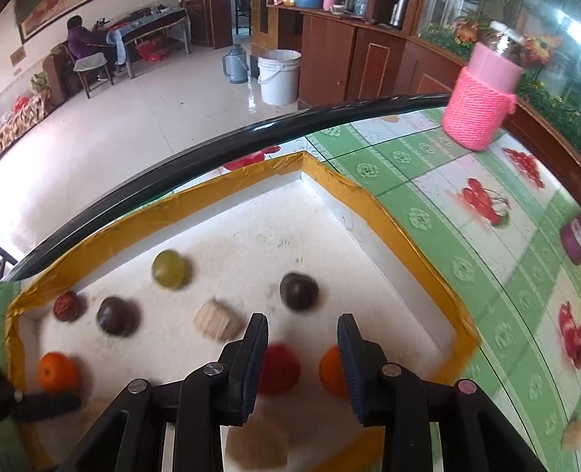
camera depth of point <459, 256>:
182 millimetres.
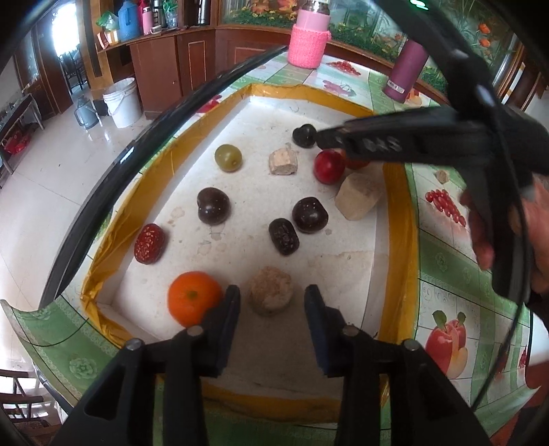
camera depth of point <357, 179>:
157 millimetres.
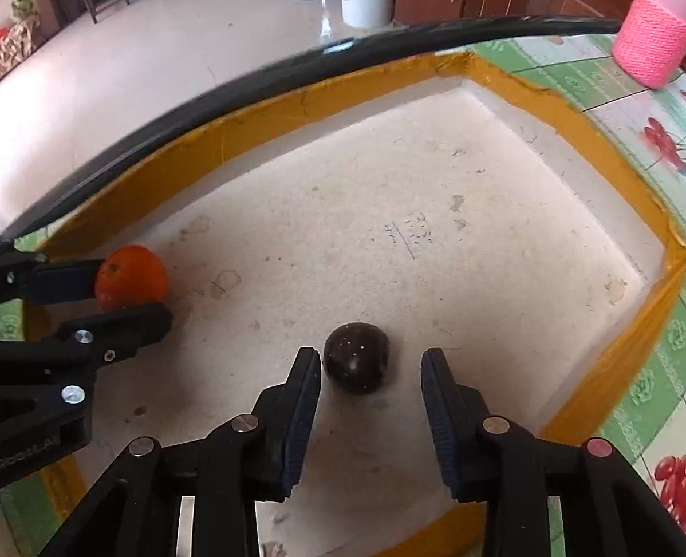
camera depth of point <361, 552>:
107 millimetres.
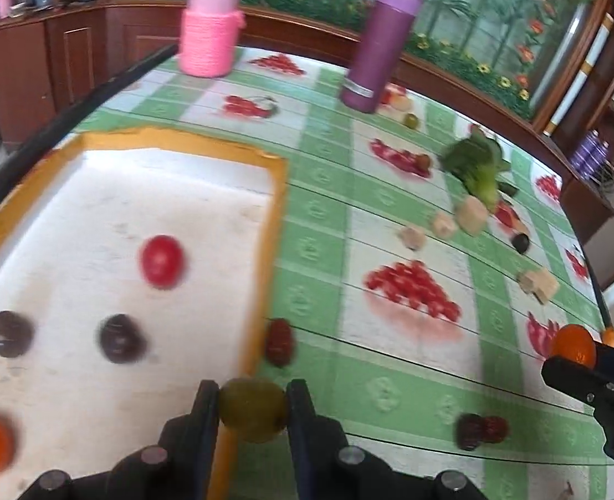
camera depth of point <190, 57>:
401 millimetres.
